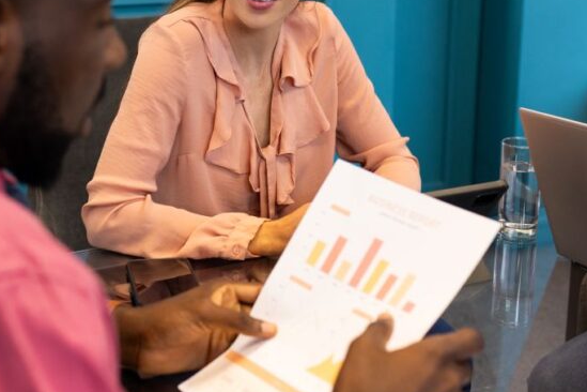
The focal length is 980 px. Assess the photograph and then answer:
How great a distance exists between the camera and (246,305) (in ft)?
3.79

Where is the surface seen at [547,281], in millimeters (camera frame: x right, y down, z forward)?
(381, 127, 1524)

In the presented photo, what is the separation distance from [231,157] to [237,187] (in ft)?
0.19

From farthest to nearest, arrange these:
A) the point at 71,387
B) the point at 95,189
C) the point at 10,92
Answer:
the point at 95,189 > the point at 10,92 > the point at 71,387

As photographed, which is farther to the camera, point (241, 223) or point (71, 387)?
point (241, 223)

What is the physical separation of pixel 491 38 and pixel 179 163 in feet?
7.04

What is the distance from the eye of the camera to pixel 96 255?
59.1 inches

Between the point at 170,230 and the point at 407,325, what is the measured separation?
1.99 ft

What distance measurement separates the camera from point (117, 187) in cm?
157

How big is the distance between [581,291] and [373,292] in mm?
612

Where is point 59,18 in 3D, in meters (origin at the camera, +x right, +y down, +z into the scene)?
(-0.16, -0.12, 0.67)

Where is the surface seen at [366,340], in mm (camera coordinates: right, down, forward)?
(66, 132, 921)

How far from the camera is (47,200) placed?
1.80m

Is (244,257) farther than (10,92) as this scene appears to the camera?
Yes

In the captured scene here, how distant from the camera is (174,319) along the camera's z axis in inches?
44.4

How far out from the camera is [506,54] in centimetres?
351

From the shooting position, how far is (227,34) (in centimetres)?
174

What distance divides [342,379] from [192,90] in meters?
0.88

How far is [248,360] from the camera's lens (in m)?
1.08

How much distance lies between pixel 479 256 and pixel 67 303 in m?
0.55

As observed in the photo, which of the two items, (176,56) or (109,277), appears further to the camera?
(176,56)

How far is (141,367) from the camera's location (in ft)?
3.67

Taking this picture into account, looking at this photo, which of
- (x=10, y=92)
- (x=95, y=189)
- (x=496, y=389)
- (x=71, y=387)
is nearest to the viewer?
(x=71, y=387)
